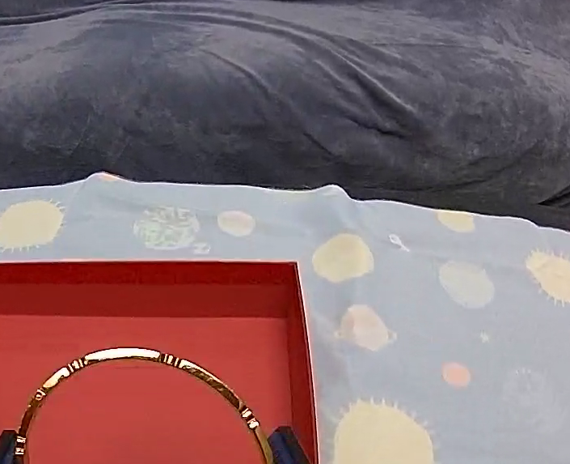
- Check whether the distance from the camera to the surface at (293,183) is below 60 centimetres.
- no
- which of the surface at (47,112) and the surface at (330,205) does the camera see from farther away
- the surface at (47,112)
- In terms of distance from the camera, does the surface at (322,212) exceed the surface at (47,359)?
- yes
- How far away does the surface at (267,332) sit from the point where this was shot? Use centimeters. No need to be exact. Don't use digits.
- thirty-one centimetres
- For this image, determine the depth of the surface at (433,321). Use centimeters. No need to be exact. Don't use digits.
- thirty-three centimetres
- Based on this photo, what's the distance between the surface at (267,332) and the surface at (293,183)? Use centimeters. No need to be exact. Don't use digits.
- fifty-eight centimetres
